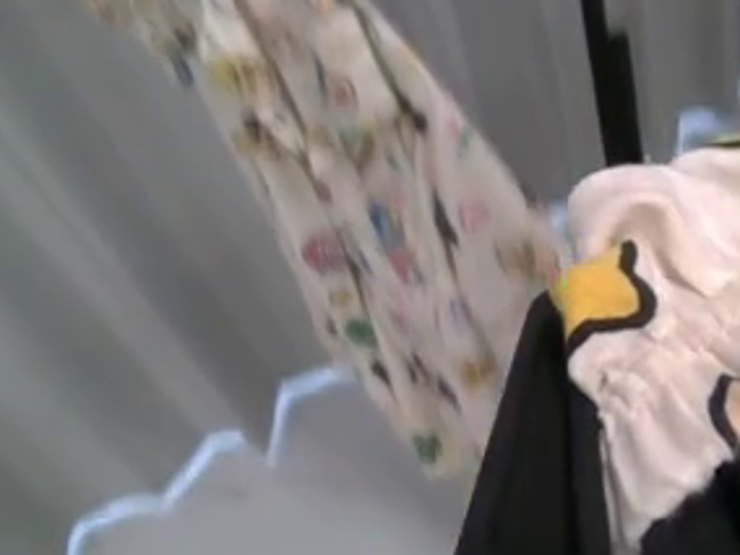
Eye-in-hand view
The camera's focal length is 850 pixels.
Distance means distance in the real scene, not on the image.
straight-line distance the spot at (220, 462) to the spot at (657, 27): 1.19 meters
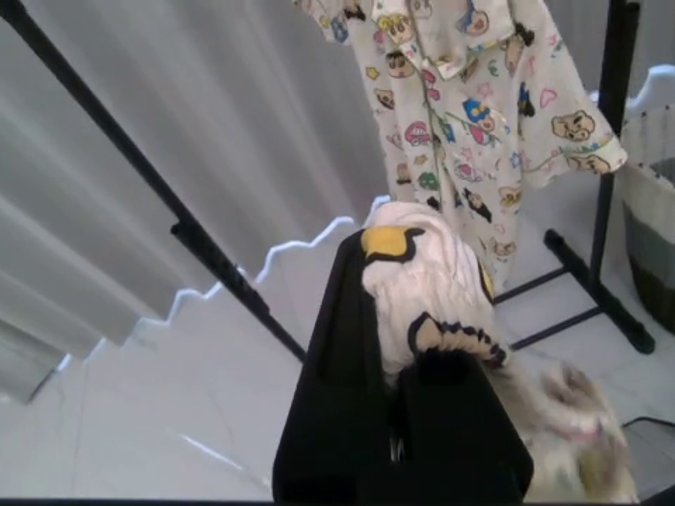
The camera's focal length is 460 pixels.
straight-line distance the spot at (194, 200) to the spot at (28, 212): 0.44 meters
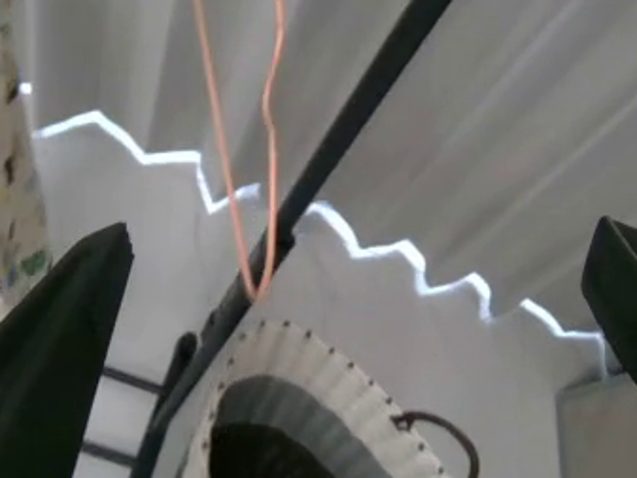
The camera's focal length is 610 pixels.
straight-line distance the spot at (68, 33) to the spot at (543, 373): 1.41 meters
